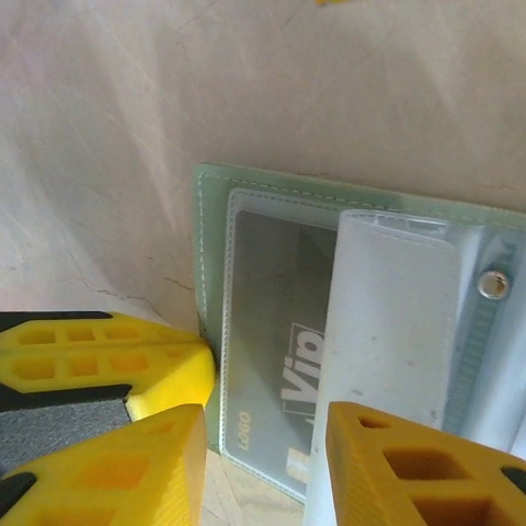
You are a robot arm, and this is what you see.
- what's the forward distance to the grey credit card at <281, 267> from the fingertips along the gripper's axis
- 1.3 in.
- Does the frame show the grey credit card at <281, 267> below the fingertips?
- No.
